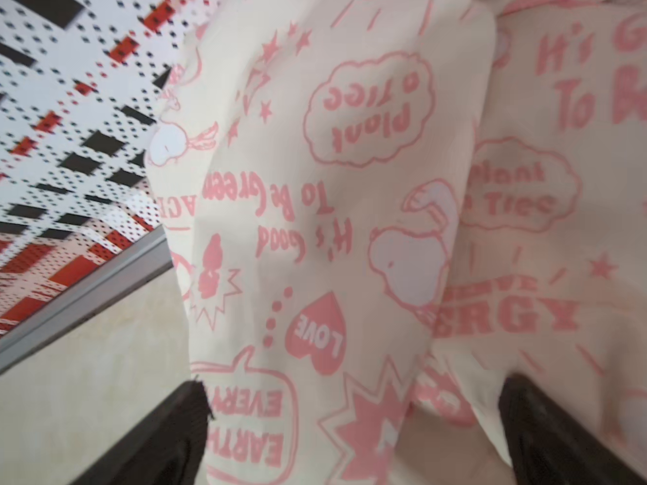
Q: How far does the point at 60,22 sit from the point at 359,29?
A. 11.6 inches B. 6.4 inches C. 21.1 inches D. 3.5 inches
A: B.
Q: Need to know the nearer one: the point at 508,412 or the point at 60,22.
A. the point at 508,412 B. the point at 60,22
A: A.
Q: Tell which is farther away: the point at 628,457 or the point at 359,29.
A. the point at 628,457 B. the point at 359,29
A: B.
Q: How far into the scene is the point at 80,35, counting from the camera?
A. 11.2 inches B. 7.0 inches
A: B.
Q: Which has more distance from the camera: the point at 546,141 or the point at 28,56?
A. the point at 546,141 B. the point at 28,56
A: B.
